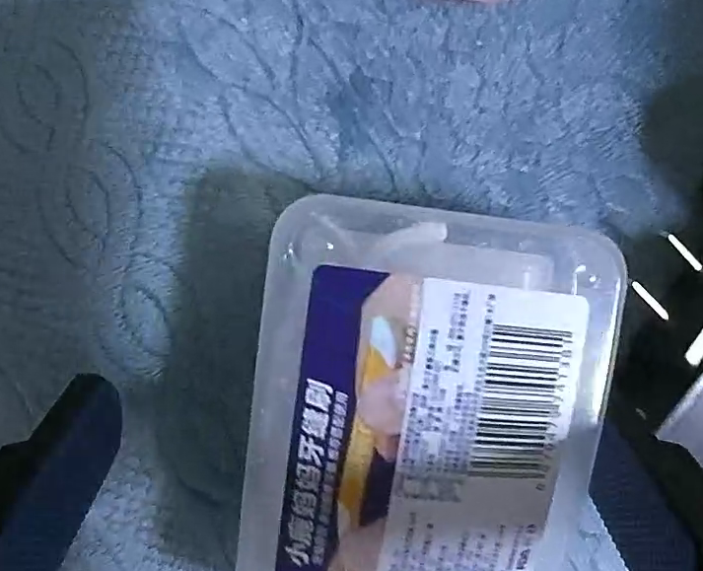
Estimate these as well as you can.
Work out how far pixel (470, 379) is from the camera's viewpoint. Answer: 93 millimeters
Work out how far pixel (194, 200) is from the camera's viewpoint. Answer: 113 millimeters
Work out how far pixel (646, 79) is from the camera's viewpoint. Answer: 115 millimeters
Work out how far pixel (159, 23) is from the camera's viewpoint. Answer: 110 millimeters
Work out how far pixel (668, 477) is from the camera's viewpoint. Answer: 81 millimeters
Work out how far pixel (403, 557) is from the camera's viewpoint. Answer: 94 millimeters
